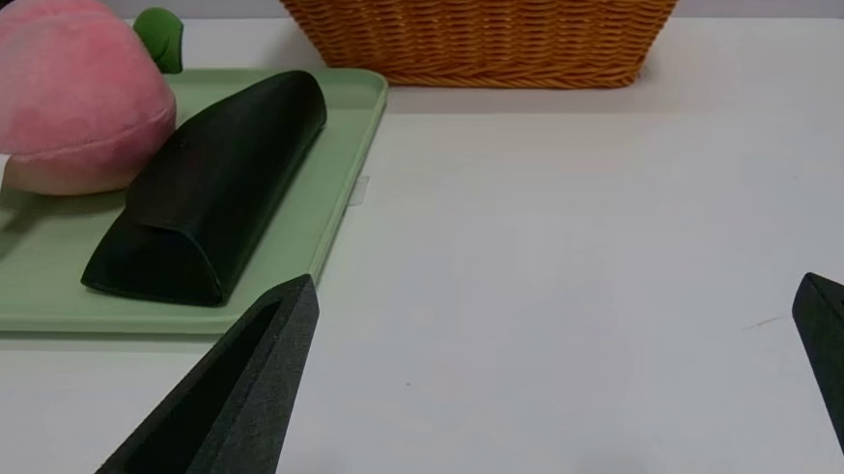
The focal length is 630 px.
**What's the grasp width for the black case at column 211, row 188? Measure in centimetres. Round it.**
around 7 cm

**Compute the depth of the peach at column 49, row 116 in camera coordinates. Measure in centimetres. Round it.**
around 28 cm

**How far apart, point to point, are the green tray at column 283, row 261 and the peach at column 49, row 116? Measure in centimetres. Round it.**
around 12 cm

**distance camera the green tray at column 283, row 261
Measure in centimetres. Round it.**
around 30 cm

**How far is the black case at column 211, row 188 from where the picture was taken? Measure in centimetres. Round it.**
around 28 cm

